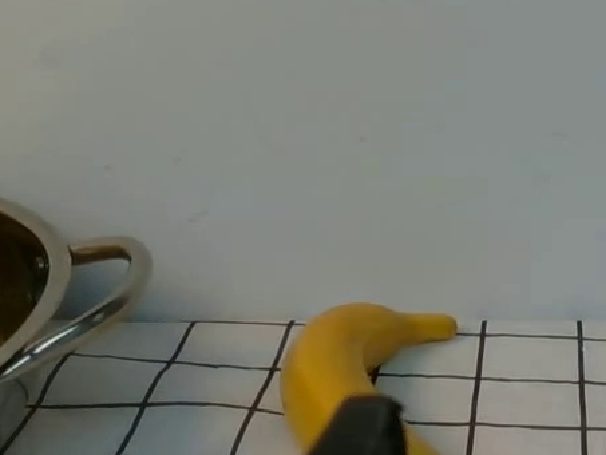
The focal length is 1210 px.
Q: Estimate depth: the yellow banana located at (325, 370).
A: About 50.4 centimeters.
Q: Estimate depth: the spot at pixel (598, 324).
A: About 58.4 centimeters.
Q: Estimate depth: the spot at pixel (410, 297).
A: About 60.1 centimeters.
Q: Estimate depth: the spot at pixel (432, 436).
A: About 50.3 centimeters.
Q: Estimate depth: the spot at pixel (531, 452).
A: About 48.8 centimeters.
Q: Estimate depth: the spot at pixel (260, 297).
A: About 61.3 centimeters.
